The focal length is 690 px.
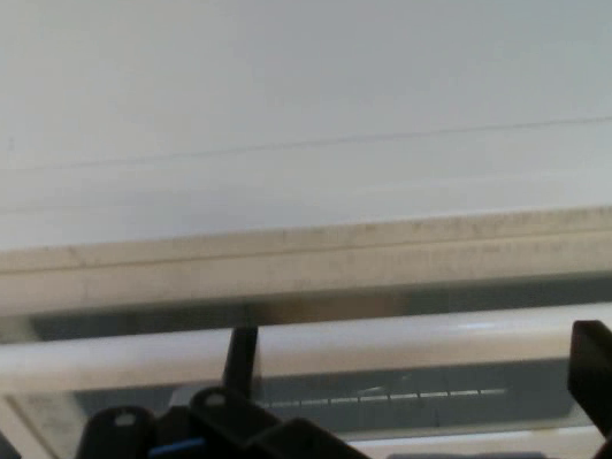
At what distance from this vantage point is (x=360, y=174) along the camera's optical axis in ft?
1.166

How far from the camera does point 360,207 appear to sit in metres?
0.339

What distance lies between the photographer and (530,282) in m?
0.367

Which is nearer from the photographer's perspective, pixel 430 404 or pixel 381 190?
pixel 381 190

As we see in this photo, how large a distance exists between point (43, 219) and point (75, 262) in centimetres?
2.8

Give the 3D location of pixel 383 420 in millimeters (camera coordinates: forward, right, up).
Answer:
(475, 52, -129)

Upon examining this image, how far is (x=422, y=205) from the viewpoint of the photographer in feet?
1.111

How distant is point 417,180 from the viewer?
351 mm

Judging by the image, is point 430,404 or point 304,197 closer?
point 304,197

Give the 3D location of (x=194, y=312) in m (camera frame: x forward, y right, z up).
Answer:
(0.370, -0.059, -0.044)

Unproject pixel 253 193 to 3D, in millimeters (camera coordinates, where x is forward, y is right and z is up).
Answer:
(349, -26, 18)

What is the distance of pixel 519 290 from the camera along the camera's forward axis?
371 millimetres

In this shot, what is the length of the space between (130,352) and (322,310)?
11.1cm

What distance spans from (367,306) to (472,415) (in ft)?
0.504

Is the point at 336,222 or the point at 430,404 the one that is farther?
the point at 430,404

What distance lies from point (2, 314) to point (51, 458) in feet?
0.523

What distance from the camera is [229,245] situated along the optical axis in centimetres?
33.6

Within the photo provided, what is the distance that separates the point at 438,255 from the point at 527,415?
18.9 centimetres

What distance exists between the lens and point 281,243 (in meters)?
0.336

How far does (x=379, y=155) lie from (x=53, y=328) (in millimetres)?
196

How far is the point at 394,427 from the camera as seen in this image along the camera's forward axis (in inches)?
18.99
